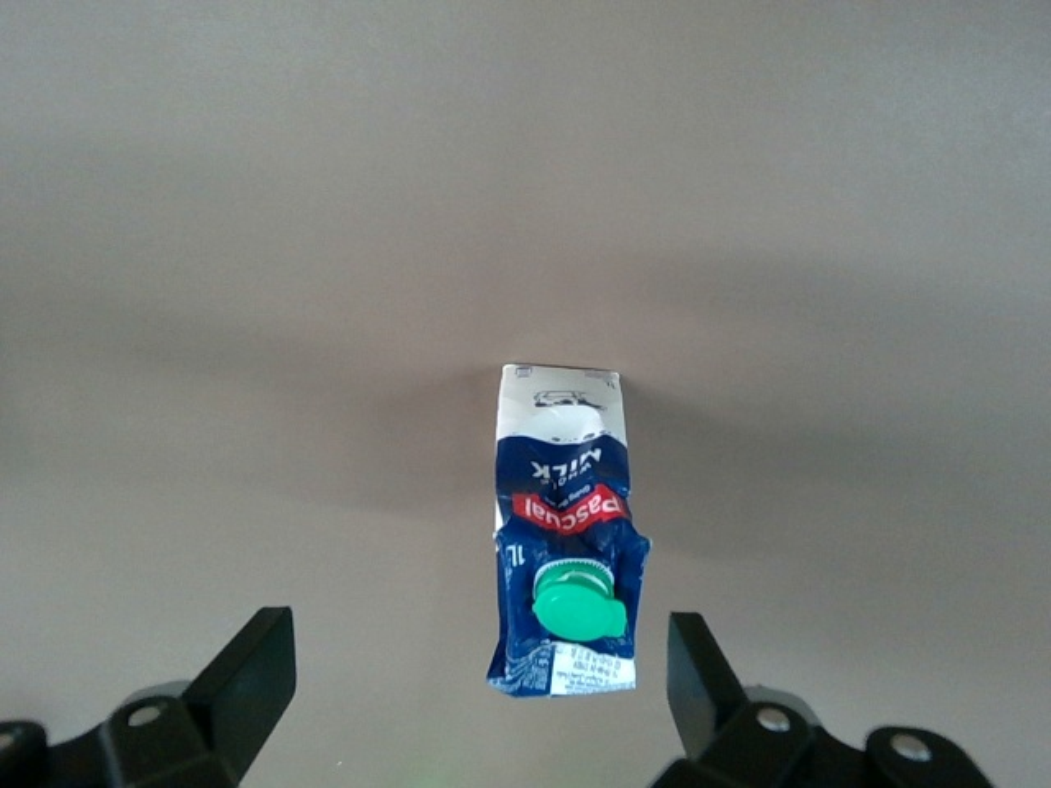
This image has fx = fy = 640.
the carton measured width: 56 mm
